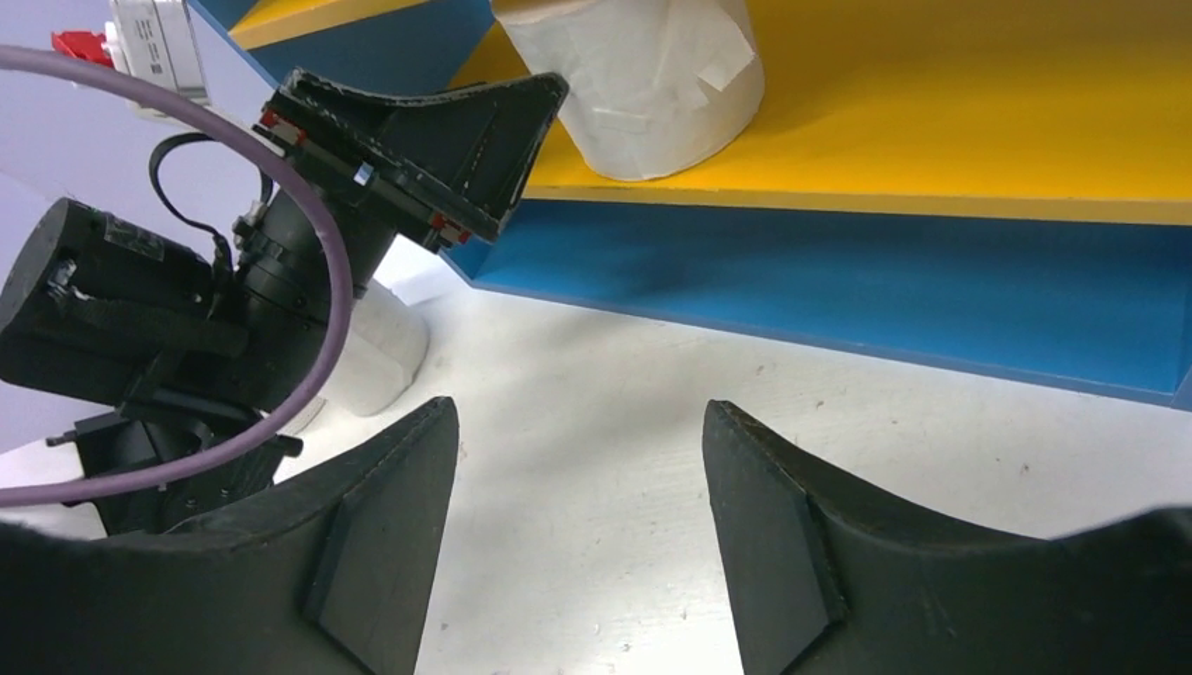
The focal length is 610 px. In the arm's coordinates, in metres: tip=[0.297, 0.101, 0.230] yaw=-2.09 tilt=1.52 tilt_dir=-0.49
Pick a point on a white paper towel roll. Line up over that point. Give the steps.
White paper towel roll: pixel (655, 59)
Where the gripper would land: (784, 608)
Offset right in the image: about 0.024 m (measured parallel to the ground, though from here the point appears left of the landing spot)
Offset up in the image: about 0.180 m
Image right, in the arm's axes = (cos(yaw), sin(yaw)) = (cos(-2.09), sin(-2.09)) = (-0.496, -0.868)
Image up, in the arm's axes = (-sin(yaw), cos(yaw)) = (0.868, -0.496)
Move = offset right * image right + offset up * image up = 0.024 * (-0.496, -0.868) + 0.180 * (0.868, -0.496) = (0.144, -0.110) m
New position = tip + move = (0.297, 0.101) + (0.144, -0.110) = (0.441, -0.009) m
Distance to move = sqrt(0.144^2 + (-0.110)^2) = 0.181 m
Lined up to begin with (within 0.02 m)? 0.181 >= 0.02, so no
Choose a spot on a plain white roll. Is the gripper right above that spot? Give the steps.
Plain white roll: pixel (383, 357)
Where the gripper would land: (784, 608)
Offset right in the image: about -0.289 m
Offset up in the image: about 0.221 m
Image right, in the arm's axes = (cos(yaw), sin(yaw)) = (cos(-2.09), sin(-2.09)) = (-0.496, -0.868)
Image up, in the arm's axes = (-sin(yaw), cos(yaw)) = (0.868, -0.496)
Move = offset right * image right + offset up * image up = -0.289 * (-0.496, -0.868) + 0.221 * (0.868, -0.496) = (0.335, 0.141) m
New position = tip + move = (0.297, 0.101) + (0.335, 0.141) = (0.632, 0.242) m
Distance to move = sqrt(0.335^2 + 0.141^2) = 0.363 m
Lined up (within 0.02 m)? 0.363 >= 0.02, so no
